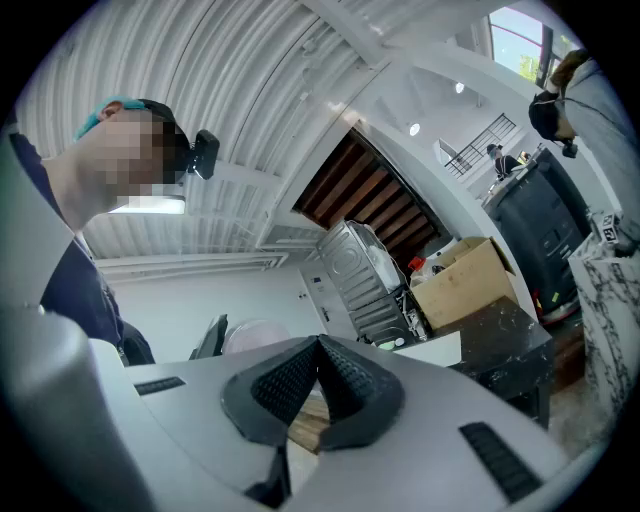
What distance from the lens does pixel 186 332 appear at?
61.80 inches

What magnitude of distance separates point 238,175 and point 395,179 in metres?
1.892

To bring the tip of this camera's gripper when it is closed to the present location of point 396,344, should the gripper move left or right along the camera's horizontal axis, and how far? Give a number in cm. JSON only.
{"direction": "right", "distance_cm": 48.9}

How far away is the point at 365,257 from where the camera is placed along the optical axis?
129.5 centimetres

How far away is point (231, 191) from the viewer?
5.124ft

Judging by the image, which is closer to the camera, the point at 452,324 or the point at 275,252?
the point at 452,324

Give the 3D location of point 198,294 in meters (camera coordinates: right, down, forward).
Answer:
(-1.854, 0.561, 1.916)

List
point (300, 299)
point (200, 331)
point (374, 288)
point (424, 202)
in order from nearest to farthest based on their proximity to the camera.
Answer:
point (374, 288) < point (200, 331) < point (424, 202) < point (300, 299)

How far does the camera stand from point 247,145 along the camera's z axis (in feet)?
4.006

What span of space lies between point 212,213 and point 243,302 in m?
1.436

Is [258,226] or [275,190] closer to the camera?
[275,190]

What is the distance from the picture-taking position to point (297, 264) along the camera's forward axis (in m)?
3.307

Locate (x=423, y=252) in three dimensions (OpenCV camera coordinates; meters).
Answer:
(1.145, -0.060, 1.475)

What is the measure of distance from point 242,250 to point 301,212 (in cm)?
132.9

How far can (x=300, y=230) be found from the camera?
2.698 m

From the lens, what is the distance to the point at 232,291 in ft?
7.370

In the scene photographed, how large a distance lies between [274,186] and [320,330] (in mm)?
2567

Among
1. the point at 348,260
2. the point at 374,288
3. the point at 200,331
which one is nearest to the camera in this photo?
the point at 374,288

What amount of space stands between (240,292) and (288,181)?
6.182 feet

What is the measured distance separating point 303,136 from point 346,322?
3.318m

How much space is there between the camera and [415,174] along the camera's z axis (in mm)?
1330

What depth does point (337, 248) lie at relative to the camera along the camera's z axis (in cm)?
149.5

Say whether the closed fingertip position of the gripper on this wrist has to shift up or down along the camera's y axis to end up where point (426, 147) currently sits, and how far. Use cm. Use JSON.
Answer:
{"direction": "up", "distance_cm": 92.7}

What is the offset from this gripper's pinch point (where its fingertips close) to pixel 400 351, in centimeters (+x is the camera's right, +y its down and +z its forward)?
(47.3, 48.7, 62.2)

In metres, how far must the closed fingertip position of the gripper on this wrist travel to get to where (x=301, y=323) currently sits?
2.782

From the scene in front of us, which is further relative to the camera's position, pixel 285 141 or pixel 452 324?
pixel 285 141

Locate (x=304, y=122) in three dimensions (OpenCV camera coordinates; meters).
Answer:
(-0.154, -1.380, 1.229)
